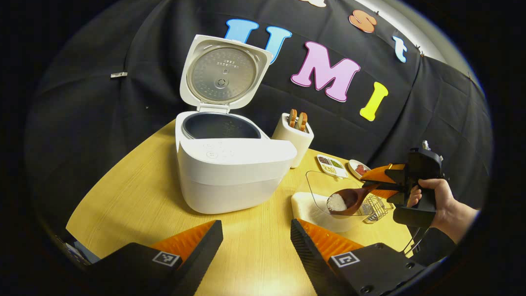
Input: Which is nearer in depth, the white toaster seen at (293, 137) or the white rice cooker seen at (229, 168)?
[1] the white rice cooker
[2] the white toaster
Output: [1] the white rice cooker
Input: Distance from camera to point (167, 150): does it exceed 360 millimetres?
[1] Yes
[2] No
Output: [1] Yes
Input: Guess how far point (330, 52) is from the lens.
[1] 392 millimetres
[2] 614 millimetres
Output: [2] 614 millimetres
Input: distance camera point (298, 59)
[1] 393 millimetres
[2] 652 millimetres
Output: [2] 652 millimetres
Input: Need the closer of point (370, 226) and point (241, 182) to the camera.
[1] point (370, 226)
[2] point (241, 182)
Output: [2] point (241, 182)
